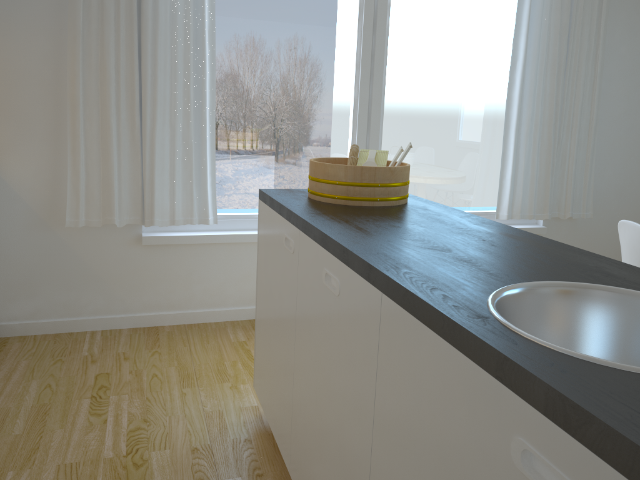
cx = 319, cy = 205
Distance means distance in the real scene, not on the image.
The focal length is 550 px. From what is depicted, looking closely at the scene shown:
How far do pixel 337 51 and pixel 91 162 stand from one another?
156 centimetres

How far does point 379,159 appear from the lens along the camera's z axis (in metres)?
2.20

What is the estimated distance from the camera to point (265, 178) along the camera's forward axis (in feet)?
11.1

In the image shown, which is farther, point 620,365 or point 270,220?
point 270,220

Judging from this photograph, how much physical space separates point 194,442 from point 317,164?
3.80ft

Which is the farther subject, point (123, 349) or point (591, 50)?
point (591, 50)

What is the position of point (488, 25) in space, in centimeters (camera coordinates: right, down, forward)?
(112, -119, 366)

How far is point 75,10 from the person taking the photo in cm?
276

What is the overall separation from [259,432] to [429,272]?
140 cm

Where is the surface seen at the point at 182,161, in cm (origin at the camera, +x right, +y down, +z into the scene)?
(-75, -24, 301)

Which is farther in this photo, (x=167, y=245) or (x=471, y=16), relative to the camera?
(x=471, y=16)

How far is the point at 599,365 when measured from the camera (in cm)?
71

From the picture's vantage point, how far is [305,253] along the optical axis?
1606 mm

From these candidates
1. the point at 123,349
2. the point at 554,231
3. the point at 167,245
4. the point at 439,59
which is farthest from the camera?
the point at 554,231

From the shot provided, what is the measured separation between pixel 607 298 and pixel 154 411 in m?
1.89

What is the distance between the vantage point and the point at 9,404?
2.31 meters

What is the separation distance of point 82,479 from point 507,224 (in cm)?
307

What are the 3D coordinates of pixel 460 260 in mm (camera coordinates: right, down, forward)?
(311, 122, 1222)

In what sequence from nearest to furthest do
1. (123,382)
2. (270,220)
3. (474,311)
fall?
(474,311) → (270,220) → (123,382)

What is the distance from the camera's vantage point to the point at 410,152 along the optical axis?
143 inches

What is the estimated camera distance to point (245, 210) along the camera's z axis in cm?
336

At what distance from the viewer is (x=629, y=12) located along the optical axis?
3883 millimetres

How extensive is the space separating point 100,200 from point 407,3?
7.15ft
